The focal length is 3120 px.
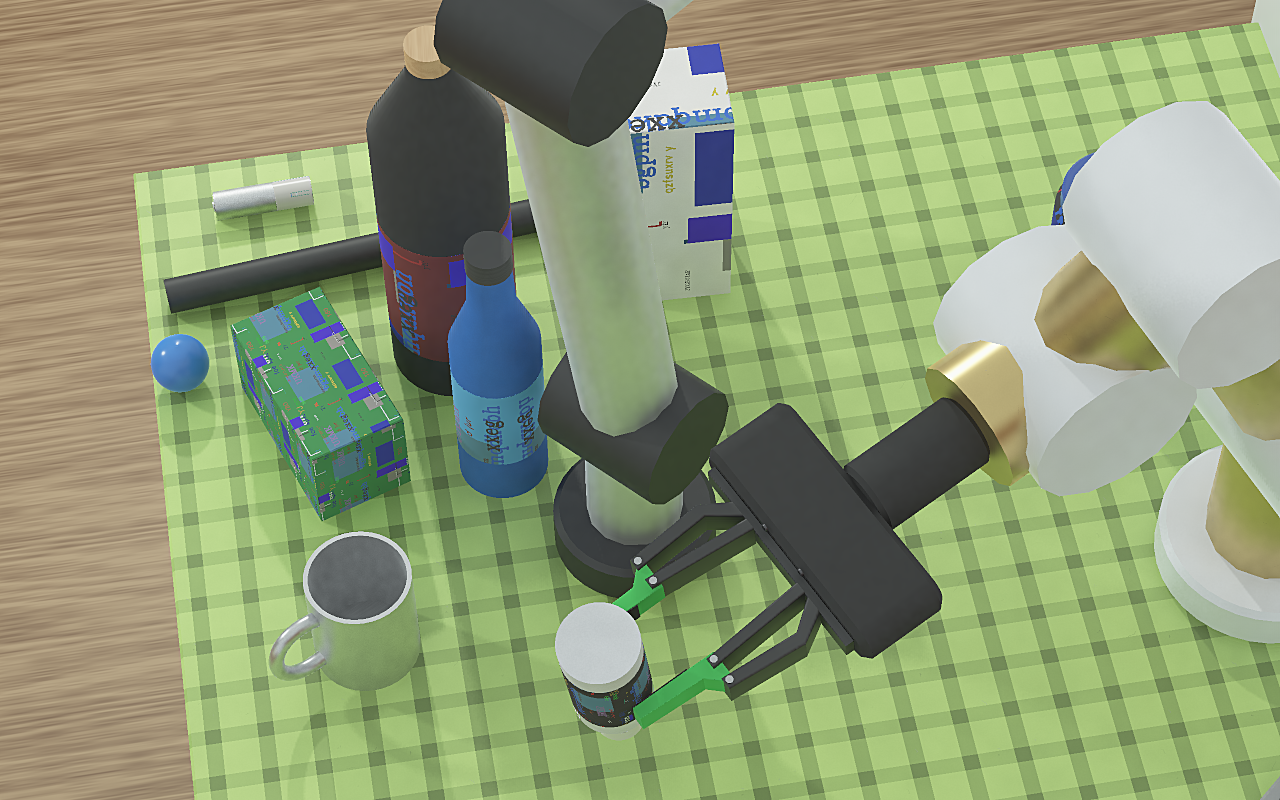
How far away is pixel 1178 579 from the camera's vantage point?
2.019 meters

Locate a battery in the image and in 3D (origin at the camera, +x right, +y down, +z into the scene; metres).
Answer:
(263, 198), at (-0.268, -0.143, 2.219)

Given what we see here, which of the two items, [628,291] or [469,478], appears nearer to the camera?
[628,291]

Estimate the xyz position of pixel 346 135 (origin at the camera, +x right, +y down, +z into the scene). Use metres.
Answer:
(-0.307, -0.277, 3.266)

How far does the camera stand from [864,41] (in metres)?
3.336

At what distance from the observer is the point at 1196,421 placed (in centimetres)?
212.2

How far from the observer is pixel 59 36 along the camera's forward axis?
10.992 feet

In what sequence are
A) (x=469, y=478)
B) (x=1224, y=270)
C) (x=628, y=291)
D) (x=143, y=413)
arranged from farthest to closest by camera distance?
(x=143, y=413)
(x=469, y=478)
(x=628, y=291)
(x=1224, y=270)

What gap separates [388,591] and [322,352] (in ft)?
0.557

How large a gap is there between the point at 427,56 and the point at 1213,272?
0.526 metres

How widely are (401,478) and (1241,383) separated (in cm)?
59.2

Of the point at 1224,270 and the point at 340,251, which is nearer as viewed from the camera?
the point at 1224,270

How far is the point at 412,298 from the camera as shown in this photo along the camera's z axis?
6.754 feet

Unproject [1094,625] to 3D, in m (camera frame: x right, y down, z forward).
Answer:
(0.296, 0.147, 2.029)

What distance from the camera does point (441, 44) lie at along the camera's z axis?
5.233 feet

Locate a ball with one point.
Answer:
[180, 363]

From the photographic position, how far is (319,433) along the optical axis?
2033 mm

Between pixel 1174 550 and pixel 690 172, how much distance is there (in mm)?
403

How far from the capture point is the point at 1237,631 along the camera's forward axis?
201.2 centimetres
